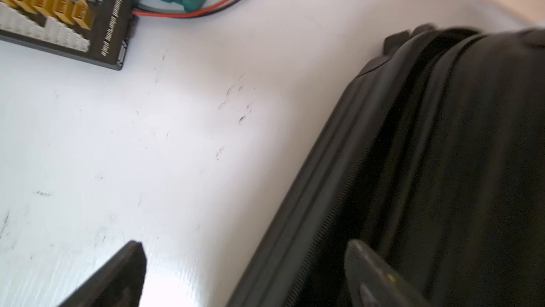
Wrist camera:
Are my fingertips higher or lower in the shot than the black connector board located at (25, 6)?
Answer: lower
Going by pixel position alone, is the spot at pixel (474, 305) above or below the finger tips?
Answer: below
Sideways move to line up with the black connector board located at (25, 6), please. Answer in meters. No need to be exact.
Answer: 0.18 meters to the left
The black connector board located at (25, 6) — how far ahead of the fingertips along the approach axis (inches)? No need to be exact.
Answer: roughly 6 inches
